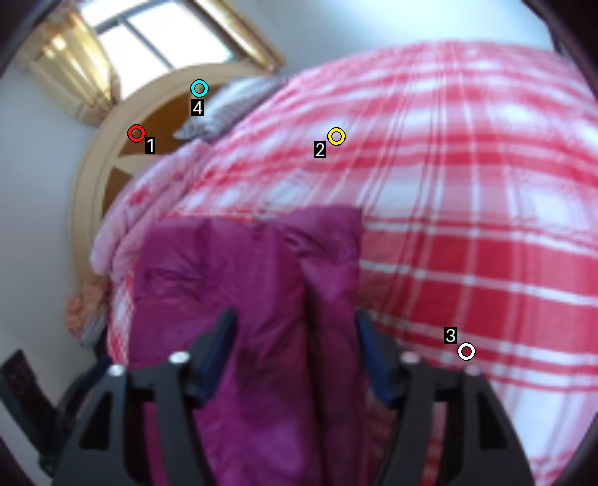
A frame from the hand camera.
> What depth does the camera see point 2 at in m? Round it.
About 0.31 m.
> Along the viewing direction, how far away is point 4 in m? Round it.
About 1.00 m.
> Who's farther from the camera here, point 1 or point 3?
Point 1.
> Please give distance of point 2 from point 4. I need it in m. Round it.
About 1.22 m.
